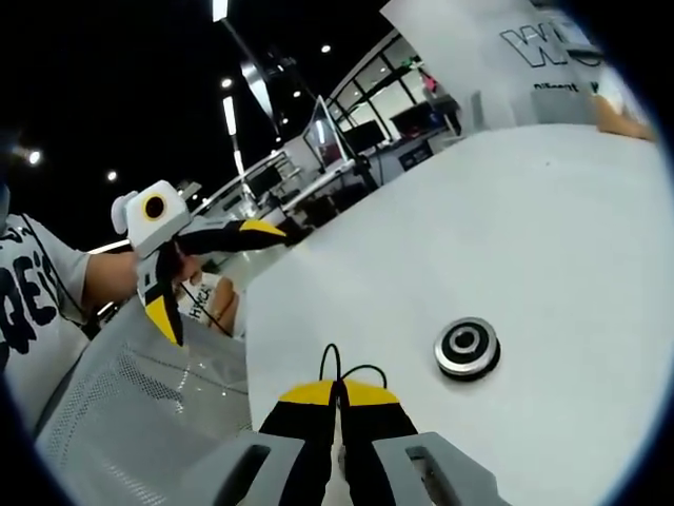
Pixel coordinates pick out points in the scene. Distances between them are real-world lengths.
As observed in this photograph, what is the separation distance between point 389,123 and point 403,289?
417.0 cm

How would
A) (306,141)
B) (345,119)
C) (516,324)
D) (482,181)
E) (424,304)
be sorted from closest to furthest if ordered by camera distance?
(516,324) < (424,304) < (482,181) < (345,119) < (306,141)

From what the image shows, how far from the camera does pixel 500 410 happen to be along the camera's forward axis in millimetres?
81

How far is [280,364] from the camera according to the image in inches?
8.69

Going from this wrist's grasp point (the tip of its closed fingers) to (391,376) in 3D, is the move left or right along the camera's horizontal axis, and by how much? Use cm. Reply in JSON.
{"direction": "right", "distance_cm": 3.4}

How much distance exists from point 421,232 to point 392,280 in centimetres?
10.3

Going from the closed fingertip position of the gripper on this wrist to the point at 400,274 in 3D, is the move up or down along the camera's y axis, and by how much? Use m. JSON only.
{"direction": "up", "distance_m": 0.055}

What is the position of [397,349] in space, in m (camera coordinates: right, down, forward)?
(0.046, 0.064, 0.164)

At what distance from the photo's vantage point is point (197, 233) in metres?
0.197

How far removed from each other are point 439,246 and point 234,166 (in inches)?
205.50

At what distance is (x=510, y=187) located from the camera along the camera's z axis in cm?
26.1

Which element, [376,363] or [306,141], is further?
[306,141]

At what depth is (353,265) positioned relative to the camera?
1.069 ft

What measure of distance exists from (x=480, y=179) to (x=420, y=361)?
0.372m

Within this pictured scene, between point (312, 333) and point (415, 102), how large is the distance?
3.744 meters

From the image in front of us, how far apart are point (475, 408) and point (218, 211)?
16.839ft

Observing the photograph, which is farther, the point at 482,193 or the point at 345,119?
the point at 345,119

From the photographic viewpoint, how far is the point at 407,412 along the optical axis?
0.115 meters

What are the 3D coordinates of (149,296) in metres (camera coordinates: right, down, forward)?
(-0.148, 0.022, 0.124)

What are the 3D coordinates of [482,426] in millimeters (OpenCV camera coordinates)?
(80, 88, 80)

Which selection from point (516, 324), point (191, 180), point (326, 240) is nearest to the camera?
point (516, 324)

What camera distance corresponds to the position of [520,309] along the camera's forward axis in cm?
12.3

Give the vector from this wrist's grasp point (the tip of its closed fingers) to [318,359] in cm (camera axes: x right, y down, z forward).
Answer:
(-2.4, 2.6, 7.4)

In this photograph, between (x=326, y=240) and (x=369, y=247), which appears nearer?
(x=369, y=247)

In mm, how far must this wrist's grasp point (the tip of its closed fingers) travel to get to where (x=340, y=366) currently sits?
58

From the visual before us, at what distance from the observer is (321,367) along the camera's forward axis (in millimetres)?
188

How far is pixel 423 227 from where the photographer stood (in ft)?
1.010
